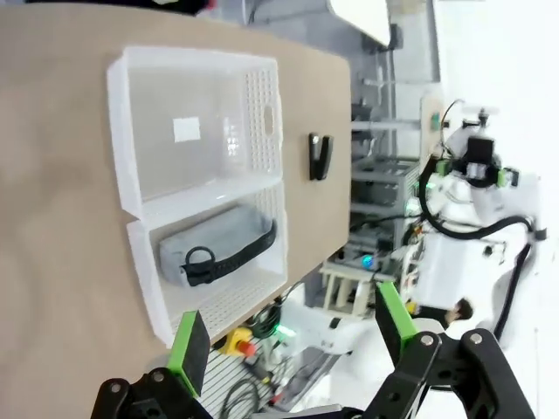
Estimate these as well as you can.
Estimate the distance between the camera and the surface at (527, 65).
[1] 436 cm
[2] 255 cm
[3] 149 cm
2
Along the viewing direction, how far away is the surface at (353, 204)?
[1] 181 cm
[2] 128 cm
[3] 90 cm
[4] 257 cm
4
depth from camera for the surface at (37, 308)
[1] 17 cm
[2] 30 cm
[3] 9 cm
2
